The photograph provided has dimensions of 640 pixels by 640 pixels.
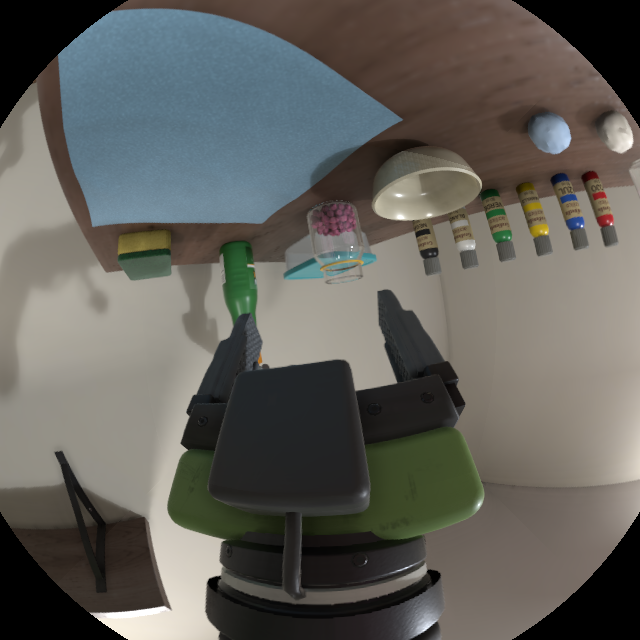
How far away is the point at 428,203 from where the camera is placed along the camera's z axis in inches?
7.52

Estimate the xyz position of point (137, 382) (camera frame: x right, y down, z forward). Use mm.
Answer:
(-334, 114, 305)

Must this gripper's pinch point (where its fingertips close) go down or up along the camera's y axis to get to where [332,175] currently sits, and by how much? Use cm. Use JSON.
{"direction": "up", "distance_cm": 12.9}

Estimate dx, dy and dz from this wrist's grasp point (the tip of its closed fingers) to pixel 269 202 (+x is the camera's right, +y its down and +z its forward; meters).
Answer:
(-0.049, -0.119, 0.047)

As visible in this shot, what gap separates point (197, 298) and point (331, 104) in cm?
41.0

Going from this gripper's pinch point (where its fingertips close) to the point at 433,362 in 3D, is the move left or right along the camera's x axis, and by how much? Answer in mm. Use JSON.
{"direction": "right", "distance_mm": 51}

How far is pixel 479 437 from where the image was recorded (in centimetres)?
119.1

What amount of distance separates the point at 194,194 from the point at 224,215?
55 mm

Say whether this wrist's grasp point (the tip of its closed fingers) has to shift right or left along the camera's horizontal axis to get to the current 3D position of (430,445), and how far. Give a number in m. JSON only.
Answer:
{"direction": "right", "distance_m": 0.033}

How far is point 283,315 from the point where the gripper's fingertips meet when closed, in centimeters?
38.7

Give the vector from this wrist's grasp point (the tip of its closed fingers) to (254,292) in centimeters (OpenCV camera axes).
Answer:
(-8.9, -3.7, 14.4)

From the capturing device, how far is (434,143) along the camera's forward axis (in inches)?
4.92

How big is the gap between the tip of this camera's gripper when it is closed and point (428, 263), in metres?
0.208

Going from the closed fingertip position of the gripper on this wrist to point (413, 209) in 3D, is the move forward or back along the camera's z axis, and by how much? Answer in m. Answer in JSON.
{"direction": "forward", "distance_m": 0.040}

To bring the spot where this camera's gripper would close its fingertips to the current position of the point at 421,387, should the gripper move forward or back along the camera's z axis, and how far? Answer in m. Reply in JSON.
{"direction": "back", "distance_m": 0.091}

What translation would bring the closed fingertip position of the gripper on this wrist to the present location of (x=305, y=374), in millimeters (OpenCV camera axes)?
(-1, 15, -105)

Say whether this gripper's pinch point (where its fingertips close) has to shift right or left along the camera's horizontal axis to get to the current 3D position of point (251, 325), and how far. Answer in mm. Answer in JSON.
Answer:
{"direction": "left", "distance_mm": 44}

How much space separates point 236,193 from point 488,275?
1.452 metres

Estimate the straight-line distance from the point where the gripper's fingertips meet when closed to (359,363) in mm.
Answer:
581

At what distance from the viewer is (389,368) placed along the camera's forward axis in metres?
0.824
